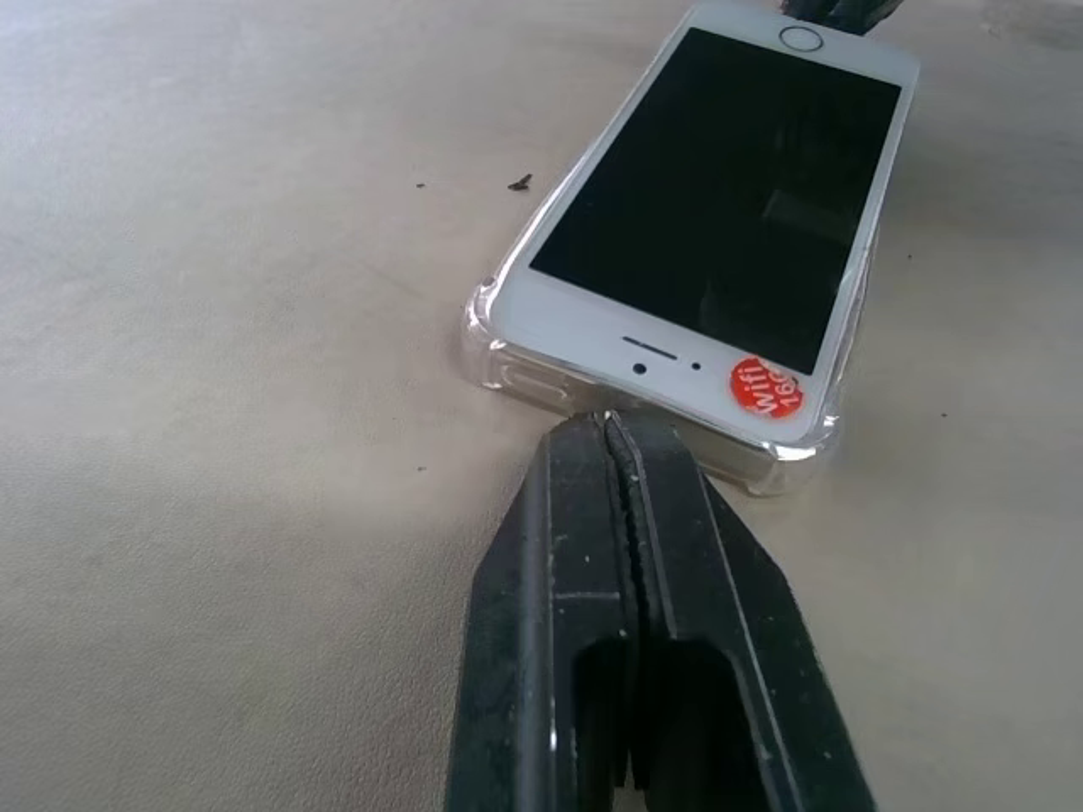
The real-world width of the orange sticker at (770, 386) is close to 1 centimeter.
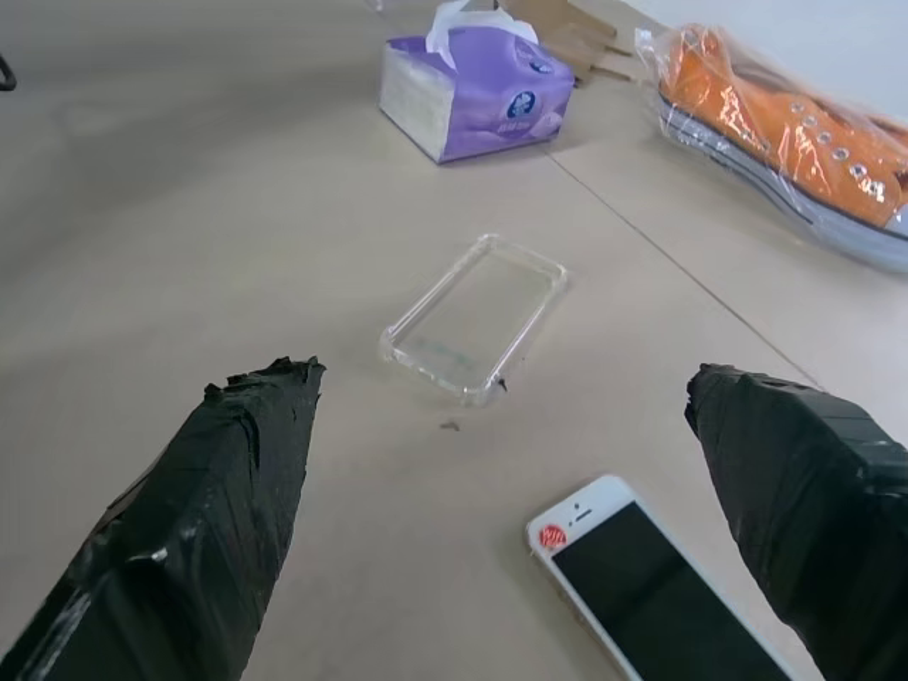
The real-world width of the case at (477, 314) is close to 6 centimeters.
